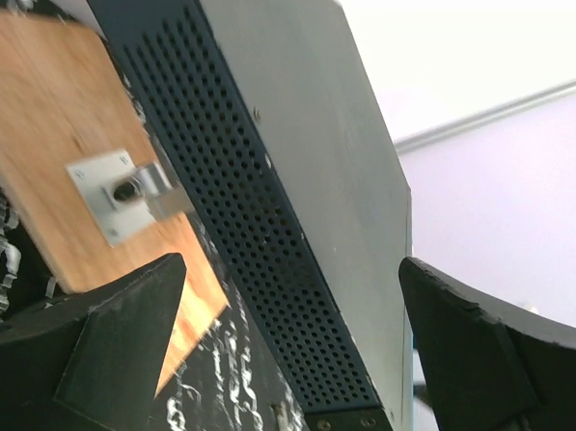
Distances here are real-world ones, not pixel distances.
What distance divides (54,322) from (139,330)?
30mm

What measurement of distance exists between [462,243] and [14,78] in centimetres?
93.7

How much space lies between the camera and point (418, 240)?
3.244 feet

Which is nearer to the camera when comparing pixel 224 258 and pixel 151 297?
pixel 151 297

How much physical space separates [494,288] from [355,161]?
2.597 feet

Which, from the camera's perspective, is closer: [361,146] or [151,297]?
[151,297]

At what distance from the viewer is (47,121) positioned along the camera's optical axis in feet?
1.330

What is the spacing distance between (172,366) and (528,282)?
82.1cm

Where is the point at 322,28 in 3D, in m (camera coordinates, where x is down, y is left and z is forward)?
(-0.164, -0.030, 0.327)

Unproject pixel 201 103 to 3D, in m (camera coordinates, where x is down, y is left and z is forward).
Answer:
(-0.043, 0.033, 0.145)

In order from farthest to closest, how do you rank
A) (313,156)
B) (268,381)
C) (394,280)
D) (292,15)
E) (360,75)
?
(268,381), (360,75), (394,280), (292,15), (313,156)

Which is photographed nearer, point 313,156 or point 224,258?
point 224,258

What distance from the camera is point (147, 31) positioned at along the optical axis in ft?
0.456

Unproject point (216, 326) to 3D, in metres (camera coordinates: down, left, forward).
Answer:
(0.171, 0.110, 0.581)

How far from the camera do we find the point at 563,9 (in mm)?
742

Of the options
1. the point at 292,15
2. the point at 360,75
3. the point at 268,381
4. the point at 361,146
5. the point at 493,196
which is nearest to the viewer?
the point at 292,15

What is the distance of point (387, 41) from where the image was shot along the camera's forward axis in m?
0.780

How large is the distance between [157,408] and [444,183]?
85.1 centimetres

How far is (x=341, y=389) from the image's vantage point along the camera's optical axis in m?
0.177

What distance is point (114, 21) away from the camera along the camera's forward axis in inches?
5.57

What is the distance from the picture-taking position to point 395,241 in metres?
0.327

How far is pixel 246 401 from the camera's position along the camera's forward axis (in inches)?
23.23

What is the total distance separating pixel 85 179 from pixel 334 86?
0.300 metres
